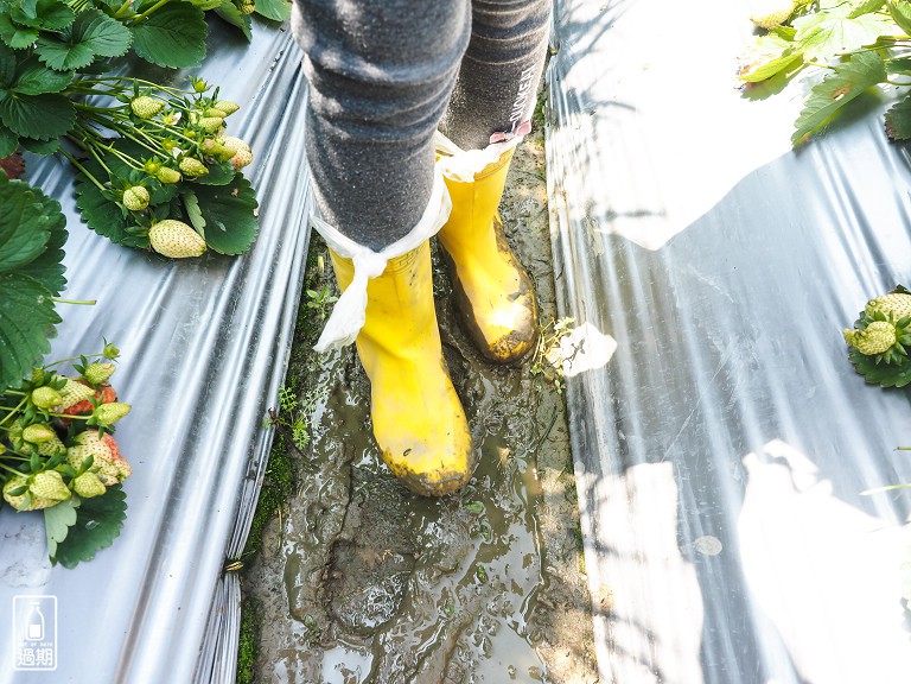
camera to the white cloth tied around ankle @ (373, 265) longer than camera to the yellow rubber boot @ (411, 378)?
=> no
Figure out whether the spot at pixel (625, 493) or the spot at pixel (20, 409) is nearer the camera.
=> the spot at pixel (20, 409)
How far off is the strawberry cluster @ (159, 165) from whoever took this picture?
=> 67.3 cm
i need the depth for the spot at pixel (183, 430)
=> 66.7 cm
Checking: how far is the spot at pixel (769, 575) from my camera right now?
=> 58.6 cm
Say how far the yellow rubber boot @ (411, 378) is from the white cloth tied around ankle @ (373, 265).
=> 17.1 cm
